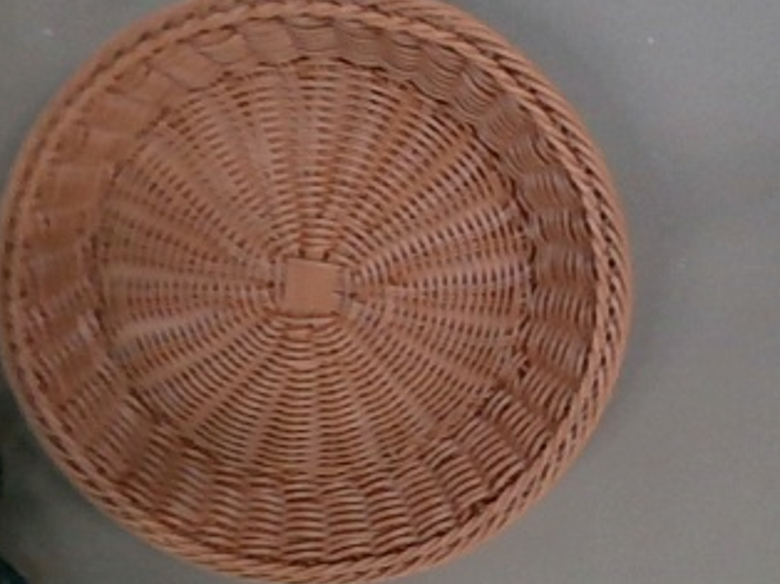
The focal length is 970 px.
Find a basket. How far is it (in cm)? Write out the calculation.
Location: (314, 274)
Opposite edges: (90, 60), (531, 501)
Span in the image = sqrt((531 - 90)**2 + (501 - 60)**2) = 624 px
Actual span ~ 29.2 cm
Depth = focal length * actual span / span in the image = 970 * 29.2 / 624 = 45.4 cm
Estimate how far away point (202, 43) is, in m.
0.426
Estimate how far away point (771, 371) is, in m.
0.509
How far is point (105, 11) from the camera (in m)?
0.460
